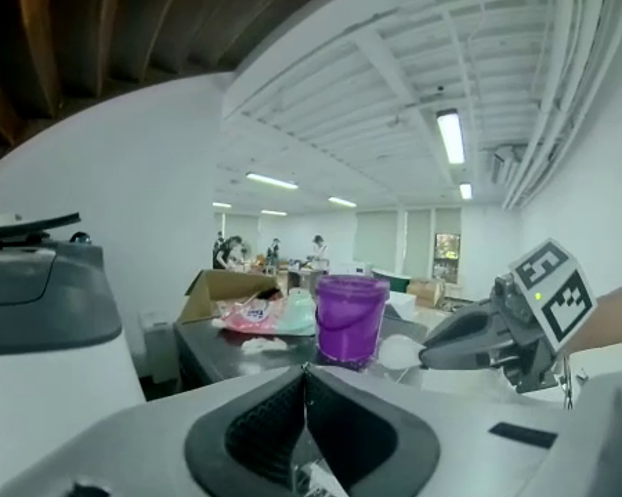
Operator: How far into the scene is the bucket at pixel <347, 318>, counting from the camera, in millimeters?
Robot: 399 millimeters.
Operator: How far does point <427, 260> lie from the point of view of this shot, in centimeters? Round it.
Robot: 518 centimeters.
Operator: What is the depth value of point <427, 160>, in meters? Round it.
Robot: 3.04 meters.
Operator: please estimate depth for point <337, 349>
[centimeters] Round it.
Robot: 41 centimeters.
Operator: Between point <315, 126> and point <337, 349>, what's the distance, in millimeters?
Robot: 2781 millimeters.
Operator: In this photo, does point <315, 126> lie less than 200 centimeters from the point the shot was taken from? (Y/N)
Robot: N.
